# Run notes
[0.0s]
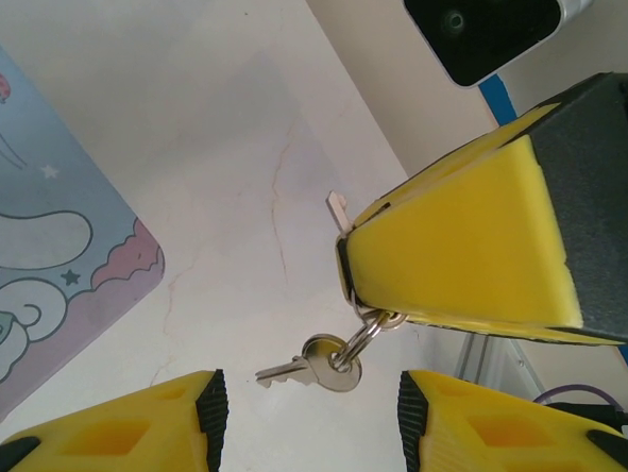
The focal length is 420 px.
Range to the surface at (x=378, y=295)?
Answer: 8.0 cm
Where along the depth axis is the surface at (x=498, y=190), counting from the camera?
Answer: 7.3 cm
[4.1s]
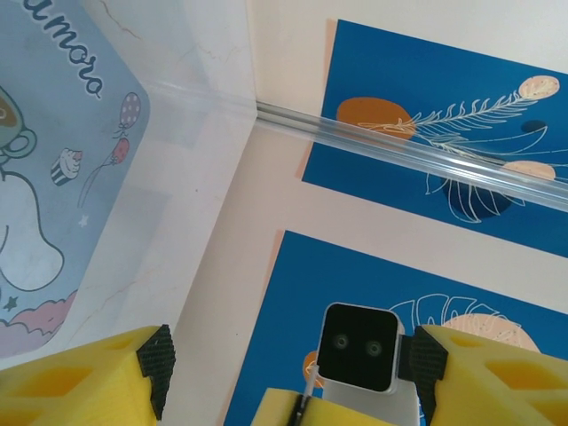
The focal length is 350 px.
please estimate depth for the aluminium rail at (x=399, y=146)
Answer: 73.7 cm
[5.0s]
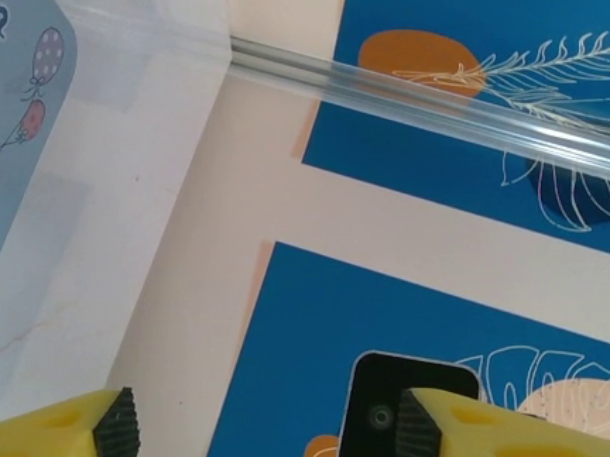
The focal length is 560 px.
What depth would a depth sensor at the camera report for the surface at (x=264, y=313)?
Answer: 66.8 cm
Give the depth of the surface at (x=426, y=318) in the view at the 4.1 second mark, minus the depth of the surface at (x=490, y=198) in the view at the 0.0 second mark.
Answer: 57.4 cm
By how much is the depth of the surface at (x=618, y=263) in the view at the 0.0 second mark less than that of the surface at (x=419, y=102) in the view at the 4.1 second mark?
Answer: 53.6 cm
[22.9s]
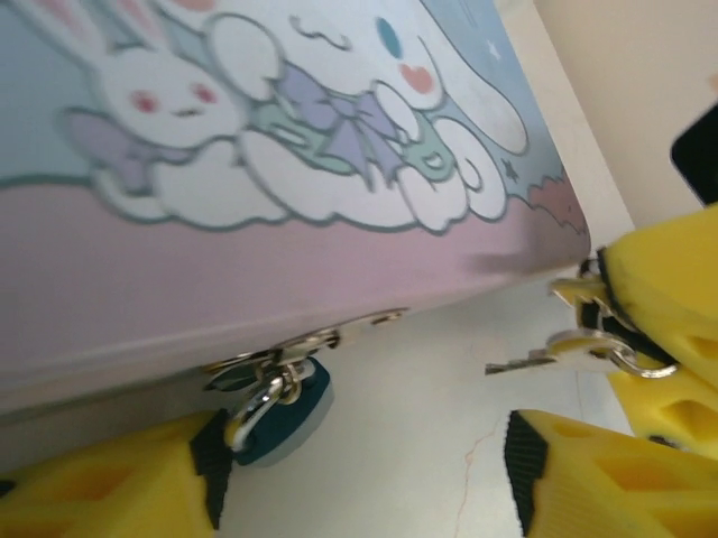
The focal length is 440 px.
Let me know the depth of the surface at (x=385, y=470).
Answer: 13.8 cm
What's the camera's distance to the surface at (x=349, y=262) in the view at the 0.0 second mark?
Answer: 8.2 cm
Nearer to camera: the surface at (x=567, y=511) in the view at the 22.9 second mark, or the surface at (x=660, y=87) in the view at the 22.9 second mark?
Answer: The surface at (x=567, y=511) in the view at the 22.9 second mark
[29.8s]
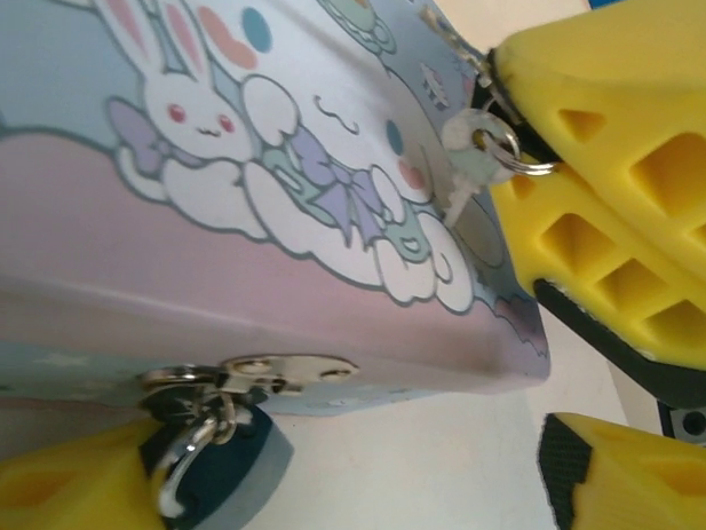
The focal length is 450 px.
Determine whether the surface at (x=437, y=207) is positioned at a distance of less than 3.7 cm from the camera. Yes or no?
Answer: No
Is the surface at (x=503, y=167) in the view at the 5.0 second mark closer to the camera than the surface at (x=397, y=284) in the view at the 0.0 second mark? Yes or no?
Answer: No
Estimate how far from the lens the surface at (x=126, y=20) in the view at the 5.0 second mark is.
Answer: 37.0 cm
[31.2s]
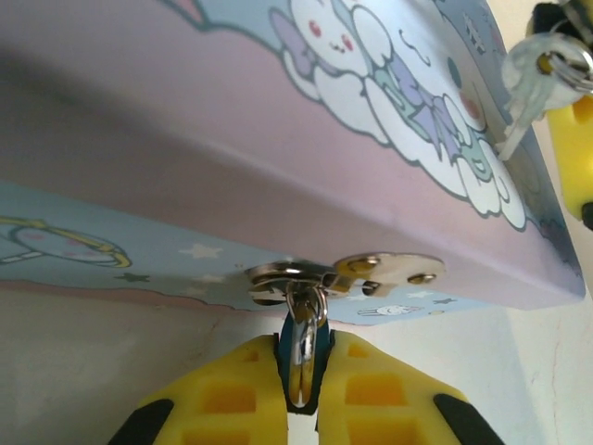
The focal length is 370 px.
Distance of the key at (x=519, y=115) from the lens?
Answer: 7.1 cm
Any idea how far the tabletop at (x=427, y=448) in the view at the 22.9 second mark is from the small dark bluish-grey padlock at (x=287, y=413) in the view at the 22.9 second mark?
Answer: 7.6 cm
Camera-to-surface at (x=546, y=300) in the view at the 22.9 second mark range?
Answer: 26.1 cm
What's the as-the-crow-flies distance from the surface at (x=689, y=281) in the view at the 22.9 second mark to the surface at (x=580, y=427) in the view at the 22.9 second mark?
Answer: 3.2 cm
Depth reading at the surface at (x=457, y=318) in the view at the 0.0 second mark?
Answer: 7.6 cm
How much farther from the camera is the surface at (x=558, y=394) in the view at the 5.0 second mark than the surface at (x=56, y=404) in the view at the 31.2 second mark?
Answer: 59.8 cm
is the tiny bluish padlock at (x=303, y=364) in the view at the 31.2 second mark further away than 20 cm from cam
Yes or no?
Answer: No
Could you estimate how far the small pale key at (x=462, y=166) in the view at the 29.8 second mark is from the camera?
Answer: 8.0 cm
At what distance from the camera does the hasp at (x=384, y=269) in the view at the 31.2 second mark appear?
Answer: 5.9 cm
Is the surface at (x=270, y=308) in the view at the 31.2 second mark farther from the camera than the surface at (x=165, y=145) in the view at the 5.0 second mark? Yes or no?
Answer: No
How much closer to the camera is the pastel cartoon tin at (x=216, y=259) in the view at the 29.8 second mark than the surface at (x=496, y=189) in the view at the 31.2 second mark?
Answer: 2.3 cm
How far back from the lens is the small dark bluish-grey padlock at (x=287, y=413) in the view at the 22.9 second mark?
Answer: 9.7 cm
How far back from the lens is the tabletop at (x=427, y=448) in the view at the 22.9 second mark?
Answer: 15.4 cm
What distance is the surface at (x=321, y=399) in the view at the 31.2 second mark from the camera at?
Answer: 6.2 cm
